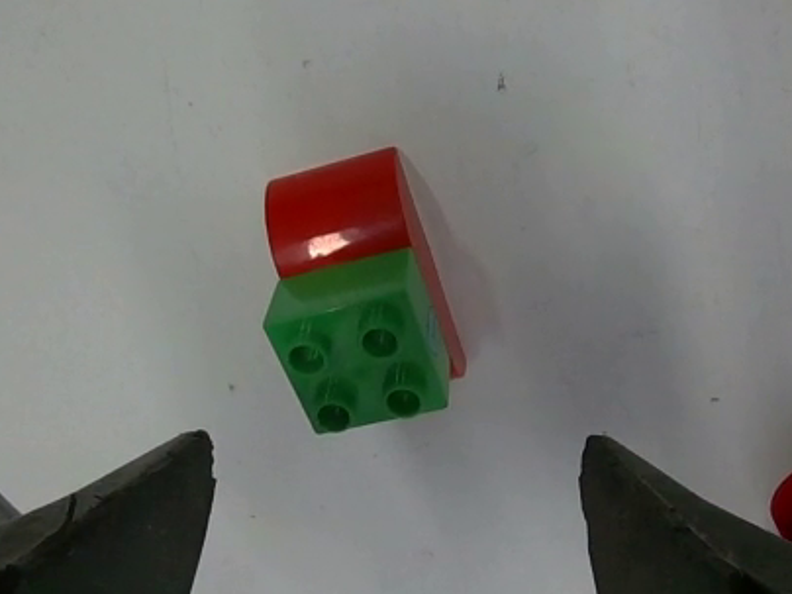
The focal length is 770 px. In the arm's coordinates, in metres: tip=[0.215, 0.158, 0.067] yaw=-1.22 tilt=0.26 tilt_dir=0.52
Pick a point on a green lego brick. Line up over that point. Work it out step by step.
Green lego brick: at (351, 328)
Spot straight below the gripper: (400, 394)
Error right in the image ≈ -0.011 m
Error up in the image ≈ 0.014 m
Image right, in the arm's axes = (cos(yaw), sin(yaw)) = (cos(-1.22), sin(-1.22)) = (0.344, -0.939)
Image up, in the arm's axes = (-sin(yaw), cos(yaw)) = (0.939, 0.344)
Move = error right * image right + error up * image up = -0.011 * (0.344, -0.939) + 0.014 * (0.939, 0.344) = (0.009, 0.015) m
New position = tip + move = (0.215, 0.158) + (0.009, 0.015) = (0.224, 0.173) m
Length of the move = sqrt(0.009^2 + 0.015^2) = 0.017 m
Lined up to begin with (within 0.02 m)? 0.017 < 0.02, so yes
